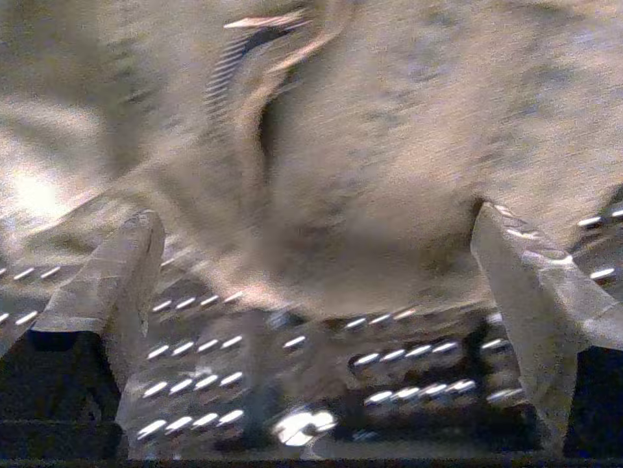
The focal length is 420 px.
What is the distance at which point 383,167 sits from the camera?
0.141 meters

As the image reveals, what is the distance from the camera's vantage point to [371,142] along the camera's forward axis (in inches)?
5.44

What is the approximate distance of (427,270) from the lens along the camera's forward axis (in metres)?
0.159

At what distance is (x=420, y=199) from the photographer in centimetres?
14.6

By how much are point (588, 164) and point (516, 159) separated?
0.024 meters

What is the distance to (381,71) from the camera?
0.419 feet

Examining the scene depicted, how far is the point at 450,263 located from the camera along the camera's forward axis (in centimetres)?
15.8

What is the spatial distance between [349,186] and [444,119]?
36 millimetres

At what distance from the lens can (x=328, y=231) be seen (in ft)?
0.491

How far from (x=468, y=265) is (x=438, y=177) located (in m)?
0.038

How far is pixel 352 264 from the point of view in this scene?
0.157 m

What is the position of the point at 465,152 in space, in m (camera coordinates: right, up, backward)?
(0.051, 0.027, -0.141)

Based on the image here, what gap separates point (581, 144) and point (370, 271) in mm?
81

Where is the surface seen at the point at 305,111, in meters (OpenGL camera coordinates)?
(-0.002, 0.039, -0.133)

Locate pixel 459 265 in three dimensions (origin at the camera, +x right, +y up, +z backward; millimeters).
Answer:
(55, -12, -159)

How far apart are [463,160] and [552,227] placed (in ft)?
0.142

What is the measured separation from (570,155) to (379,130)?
2.52 inches

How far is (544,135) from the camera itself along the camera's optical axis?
139 millimetres
